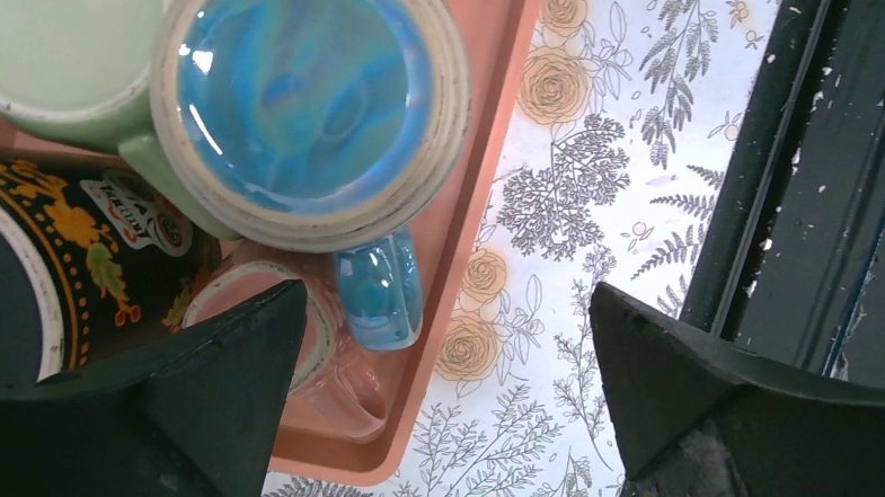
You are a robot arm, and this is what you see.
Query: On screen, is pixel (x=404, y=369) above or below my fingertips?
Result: Below.
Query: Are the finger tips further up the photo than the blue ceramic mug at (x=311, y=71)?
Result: No.
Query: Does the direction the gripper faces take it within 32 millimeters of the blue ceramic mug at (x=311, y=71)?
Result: No.
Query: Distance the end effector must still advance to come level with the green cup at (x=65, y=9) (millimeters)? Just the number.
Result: 60
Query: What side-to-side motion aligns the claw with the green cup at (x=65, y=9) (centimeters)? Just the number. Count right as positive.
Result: -11.2
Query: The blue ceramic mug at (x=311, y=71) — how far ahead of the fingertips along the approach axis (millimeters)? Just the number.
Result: 29
